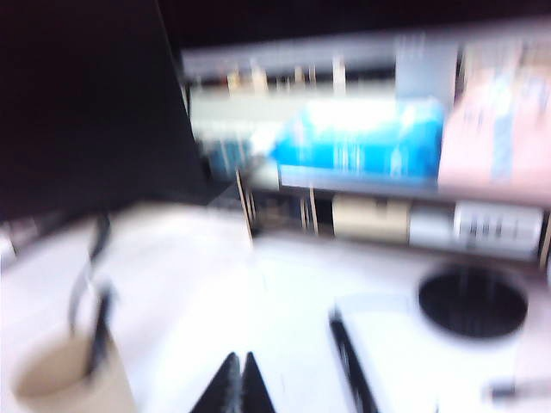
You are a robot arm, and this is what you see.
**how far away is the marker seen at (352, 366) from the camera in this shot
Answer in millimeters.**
348 mm

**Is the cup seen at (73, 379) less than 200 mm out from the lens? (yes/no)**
no

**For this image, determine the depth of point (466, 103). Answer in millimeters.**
411 mm

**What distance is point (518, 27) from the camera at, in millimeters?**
365 mm

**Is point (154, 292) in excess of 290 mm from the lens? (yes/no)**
yes

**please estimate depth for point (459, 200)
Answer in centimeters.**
39.8 cm

